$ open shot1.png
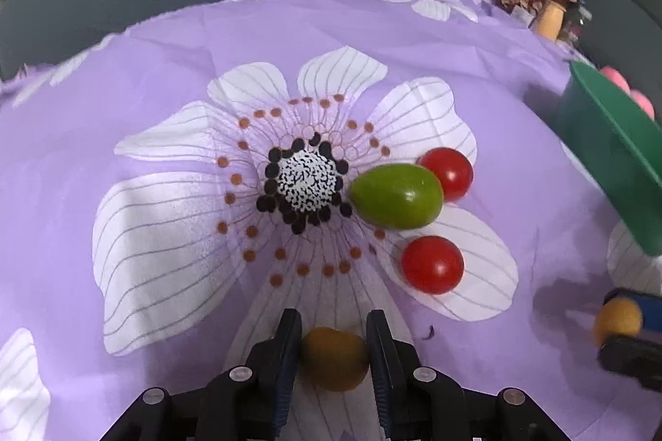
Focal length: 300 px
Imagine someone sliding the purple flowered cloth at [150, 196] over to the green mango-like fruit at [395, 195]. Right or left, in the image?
right
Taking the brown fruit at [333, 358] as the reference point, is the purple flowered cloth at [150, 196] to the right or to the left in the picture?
left
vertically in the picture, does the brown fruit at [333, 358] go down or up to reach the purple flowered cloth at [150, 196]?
up
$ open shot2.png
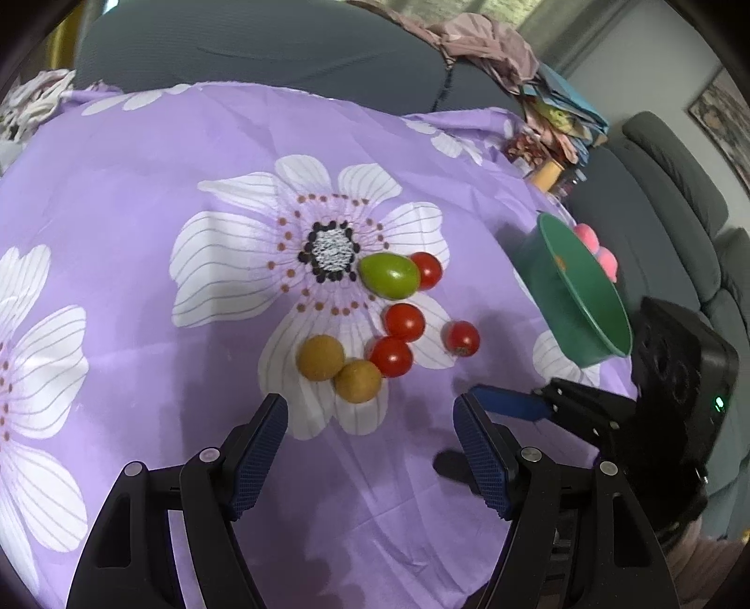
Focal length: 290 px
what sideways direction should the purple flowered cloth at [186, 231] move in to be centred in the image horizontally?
right
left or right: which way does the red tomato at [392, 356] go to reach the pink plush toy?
right
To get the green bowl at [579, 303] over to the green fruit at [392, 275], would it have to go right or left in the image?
left
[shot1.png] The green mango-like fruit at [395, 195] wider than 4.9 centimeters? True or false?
false
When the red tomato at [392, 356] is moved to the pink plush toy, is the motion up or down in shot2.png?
up
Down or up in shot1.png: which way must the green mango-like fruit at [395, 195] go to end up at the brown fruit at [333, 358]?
down
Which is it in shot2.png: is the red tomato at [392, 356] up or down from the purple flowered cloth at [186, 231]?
down
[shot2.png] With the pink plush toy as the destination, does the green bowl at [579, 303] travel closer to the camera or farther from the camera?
farther
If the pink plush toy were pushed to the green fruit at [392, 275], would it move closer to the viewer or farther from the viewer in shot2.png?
closer
